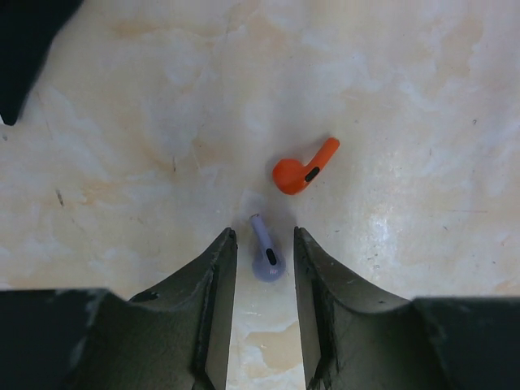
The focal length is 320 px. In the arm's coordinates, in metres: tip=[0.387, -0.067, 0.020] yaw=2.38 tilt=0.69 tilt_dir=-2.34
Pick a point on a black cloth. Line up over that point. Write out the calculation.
Black cloth: pixel (31, 23)
Where the gripper would land: (266, 236)
Error right in the image ≈ -0.091 m
Error up in the image ≈ 0.089 m
Image right, in the arm's axes = (cos(yaw), sin(yaw)) = (cos(2.38), sin(2.38)) = (-0.724, 0.690)
Image up, in the arm's axes = (-sin(yaw), cos(yaw)) = (-0.690, -0.724)
Move = error right × image right + error up × image up = -0.091 × (-0.724, 0.690) + 0.089 × (-0.690, -0.724) = (0.004, -0.127) m
Goal = tip + move = (0.387, -0.067) + (0.004, -0.127) = (0.391, -0.194) m
Distance to move = √(0.004² + (-0.127)²) = 0.127 m
Lined up already (within 0.02 m)? 0.127 ≥ 0.02, so no
